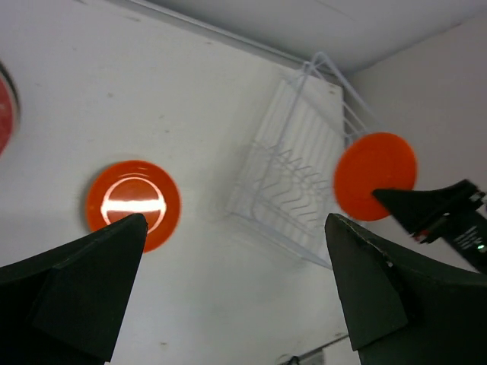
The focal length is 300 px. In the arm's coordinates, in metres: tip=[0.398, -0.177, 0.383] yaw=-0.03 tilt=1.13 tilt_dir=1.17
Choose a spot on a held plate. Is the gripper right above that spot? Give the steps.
Held plate: at (375, 175)
Spot straight below the gripper: (93, 220)
Error right in the image: about 0.349 m
Error up in the image: about 0.067 m
Image right, in the arm's axes = (cos(yaw), sin(yaw)) = (cos(-0.03), sin(-0.03)) = (1.000, -0.030)
Image up, in the arm's axes = (-sin(yaw), cos(yaw)) = (0.030, 1.000)
Move = error right * image right + error up * image up = 0.349 * (1.000, -0.030) + 0.067 * (0.030, 1.000) = (0.351, 0.057) m
New position = tip + move = (0.398, -0.177) + (0.351, 0.057) = (0.749, -0.120) m
Distance to move = sqrt(0.351^2 + 0.057^2) = 0.356 m
Lined up (within 0.02 m)? 0.356 >= 0.02, so no
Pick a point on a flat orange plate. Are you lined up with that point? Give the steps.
Flat orange plate: at (133, 201)
Spot straight below the gripper: (93, 220)
Error right in the image: about 0.059 m
Error up in the image: about 0.031 m
Image right, in the arm's axes = (cos(yaw), sin(yaw)) = (cos(-0.03), sin(-0.03)) = (1.000, -0.030)
Image up, in the arm's axes = (-sin(yaw), cos(yaw)) = (0.030, 1.000)
Move = error right * image right + error up * image up = 0.059 * (1.000, -0.030) + 0.031 * (0.030, 1.000) = (0.060, 0.029) m
New position = tip + move = (0.398, -0.177) + (0.060, 0.029) = (0.458, -0.148) m
Distance to move = sqrt(0.060^2 + 0.029^2) = 0.067 m
Lined up (within 0.02 m)? 0.067 >= 0.02, so no
